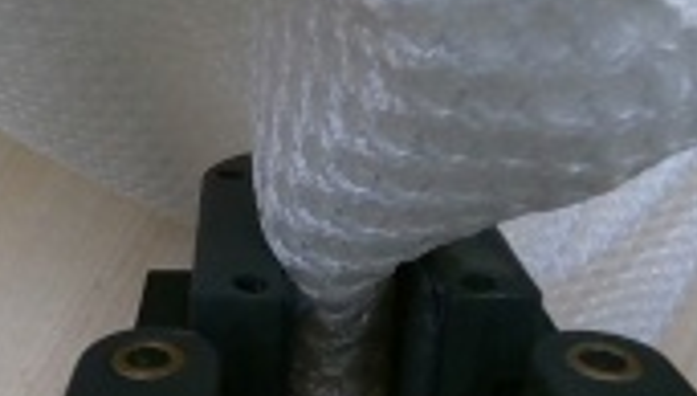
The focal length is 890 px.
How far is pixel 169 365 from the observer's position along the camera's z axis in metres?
0.071

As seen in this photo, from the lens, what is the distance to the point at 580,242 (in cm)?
16.8

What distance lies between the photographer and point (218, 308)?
79 mm

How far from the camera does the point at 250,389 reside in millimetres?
79

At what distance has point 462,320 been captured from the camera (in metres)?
0.078

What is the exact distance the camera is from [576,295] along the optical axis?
0.555ft

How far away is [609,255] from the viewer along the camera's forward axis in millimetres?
171

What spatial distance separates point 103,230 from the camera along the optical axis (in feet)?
0.591
